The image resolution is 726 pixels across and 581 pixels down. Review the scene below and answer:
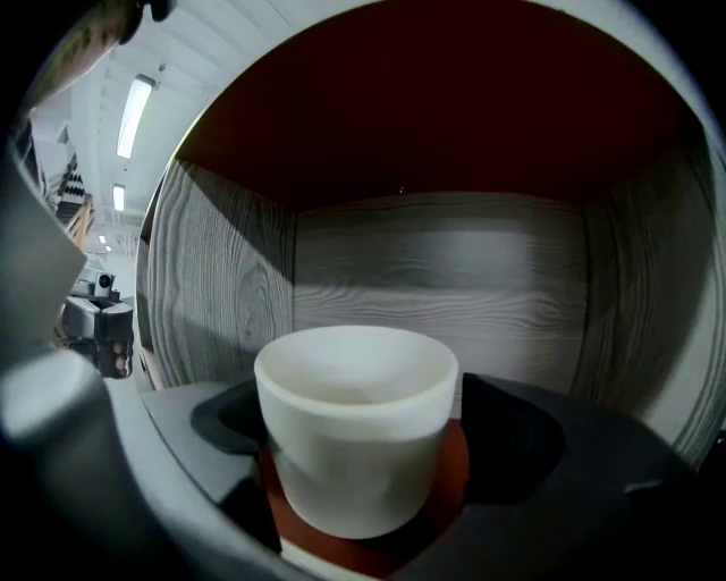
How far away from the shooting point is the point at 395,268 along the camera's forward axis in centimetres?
46.6

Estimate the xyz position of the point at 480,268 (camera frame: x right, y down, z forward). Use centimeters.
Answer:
(29.2, -5.6, 39.0)

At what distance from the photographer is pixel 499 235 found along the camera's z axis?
0.365 meters

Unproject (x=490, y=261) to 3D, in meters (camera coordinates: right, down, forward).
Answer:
(0.318, -0.073, 0.379)

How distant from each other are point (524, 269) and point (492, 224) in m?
0.144

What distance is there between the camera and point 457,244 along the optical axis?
40.6 cm

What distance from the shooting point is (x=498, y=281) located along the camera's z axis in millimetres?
375

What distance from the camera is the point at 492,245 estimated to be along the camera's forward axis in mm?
374

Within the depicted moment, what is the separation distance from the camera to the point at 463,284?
0.408 metres

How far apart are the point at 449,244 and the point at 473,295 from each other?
14.6 centimetres

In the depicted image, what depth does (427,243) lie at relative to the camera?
432 mm

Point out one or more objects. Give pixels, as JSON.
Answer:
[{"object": "cup", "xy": [355, 392]}]

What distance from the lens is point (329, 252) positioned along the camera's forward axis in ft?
1.738
